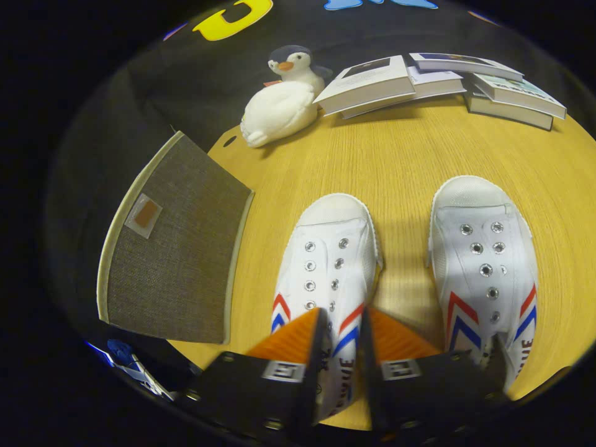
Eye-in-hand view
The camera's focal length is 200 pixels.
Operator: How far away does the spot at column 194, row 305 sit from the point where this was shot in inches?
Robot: around 8.1 in
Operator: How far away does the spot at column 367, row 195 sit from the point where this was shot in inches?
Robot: around 8.9 in
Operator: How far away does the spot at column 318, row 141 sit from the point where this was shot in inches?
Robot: around 13.1 in
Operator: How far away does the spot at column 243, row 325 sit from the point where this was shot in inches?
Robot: around 9.2 in
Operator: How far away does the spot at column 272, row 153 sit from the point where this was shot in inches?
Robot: around 15.6 in
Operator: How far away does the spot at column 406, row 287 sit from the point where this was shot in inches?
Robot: around 6.1 in
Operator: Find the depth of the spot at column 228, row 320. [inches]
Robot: around 9.5 in
